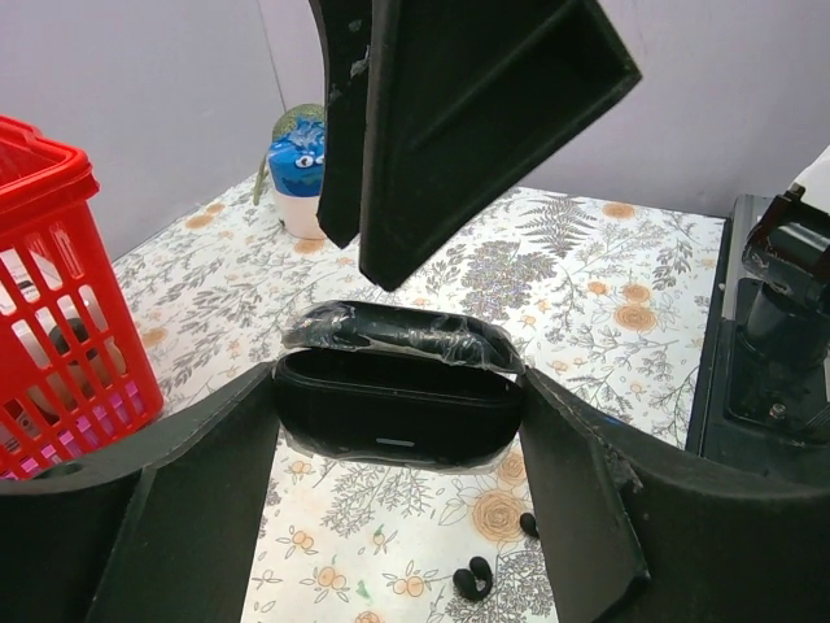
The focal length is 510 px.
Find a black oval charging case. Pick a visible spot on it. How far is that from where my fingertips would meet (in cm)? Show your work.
Where the fingertips would meet: at (400, 377), depth ≈ 14.9 cm
Black oval charging case: at (398, 386), depth ≈ 12.6 cm
Ahead = object depth - fingertip depth = 12.6 - 14.9 = -2.3 cm
Right of the fingertips ≈ 0.0 cm
Down from the fingertips ≈ -0.1 cm
Total distance = sqrt(ahead^2 + right^2 + down^2) = sqrt((-2.3)^2 + 0.0^2 + (-0.1)^2) = 2.3 cm
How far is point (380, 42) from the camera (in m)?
0.11
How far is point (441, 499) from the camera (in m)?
0.38
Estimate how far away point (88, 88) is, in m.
0.64
